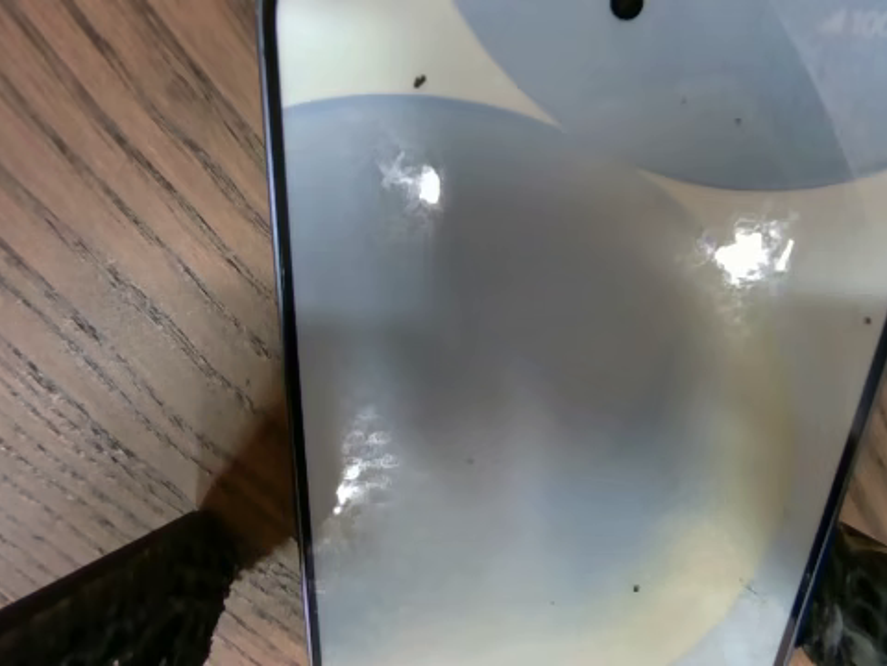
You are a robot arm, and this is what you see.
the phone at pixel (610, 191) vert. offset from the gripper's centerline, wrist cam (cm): up by 5.5
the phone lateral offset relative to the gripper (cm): right by 1.2
